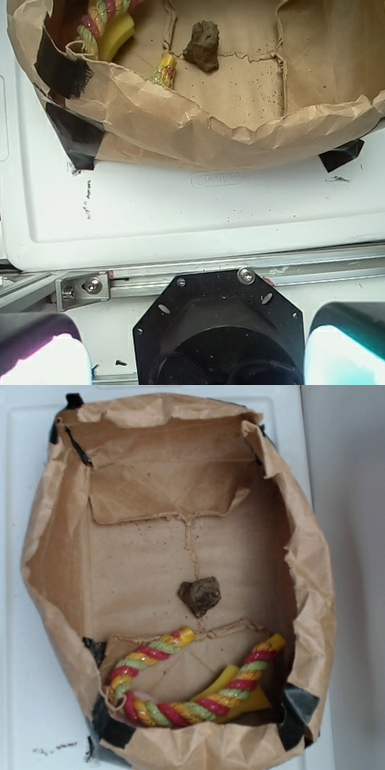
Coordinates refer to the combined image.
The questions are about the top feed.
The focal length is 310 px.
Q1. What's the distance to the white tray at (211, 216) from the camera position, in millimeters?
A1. 274mm

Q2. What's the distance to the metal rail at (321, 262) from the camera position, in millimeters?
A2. 269mm

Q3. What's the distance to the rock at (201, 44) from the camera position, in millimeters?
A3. 252mm

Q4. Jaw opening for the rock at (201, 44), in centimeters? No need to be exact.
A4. 3cm

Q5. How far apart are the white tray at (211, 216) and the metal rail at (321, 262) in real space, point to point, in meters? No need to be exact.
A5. 0.11m

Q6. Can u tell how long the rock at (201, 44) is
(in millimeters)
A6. 39mm

